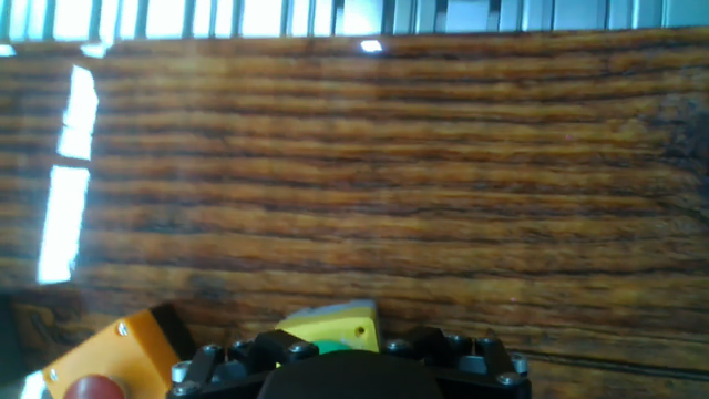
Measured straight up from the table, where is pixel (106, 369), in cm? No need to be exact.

7

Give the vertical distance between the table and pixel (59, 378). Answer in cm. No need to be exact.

6

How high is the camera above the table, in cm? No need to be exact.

38

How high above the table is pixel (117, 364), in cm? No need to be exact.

7

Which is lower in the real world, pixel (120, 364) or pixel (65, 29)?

pixel (65, 29)

